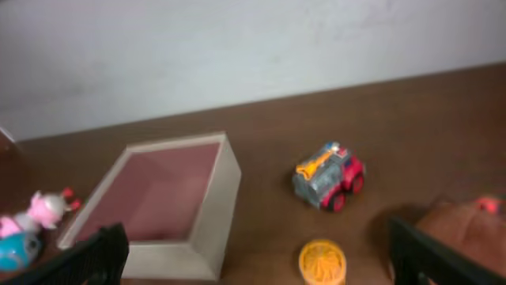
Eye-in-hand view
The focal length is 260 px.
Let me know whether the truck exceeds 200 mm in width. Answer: no
